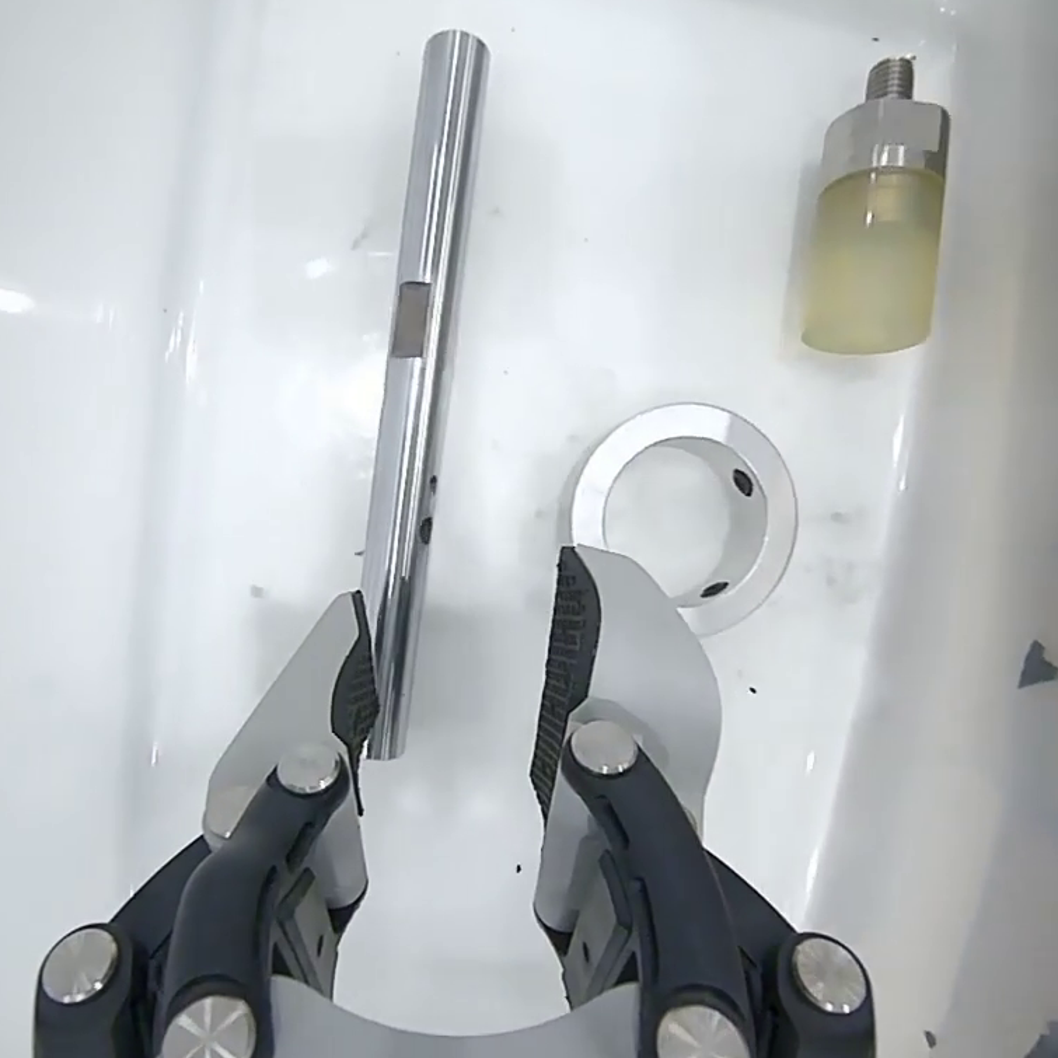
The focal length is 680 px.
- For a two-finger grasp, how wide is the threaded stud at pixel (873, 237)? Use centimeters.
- The threaded stud at pixel (873, 237) measures 2.6 cm across.
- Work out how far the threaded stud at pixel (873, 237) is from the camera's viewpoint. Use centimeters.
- The z-distance from the camera to the threaded stud at pixel (873, 237) is 13.6 cm.
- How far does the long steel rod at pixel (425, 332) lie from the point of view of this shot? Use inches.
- From the viewpoint of this photo, the long steel rod at pixel (425, 332) is 5.6 in away.
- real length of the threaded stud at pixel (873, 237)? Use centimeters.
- Along its longest axis, the threaded stud at pixel (873, 237) measures 6.1 cm.
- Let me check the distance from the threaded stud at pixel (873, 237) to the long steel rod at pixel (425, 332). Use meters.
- The long steel rod at pixel (425, 332) lies at a distance from the threaded stud at pixel (873, 237) of about 0.097 m.
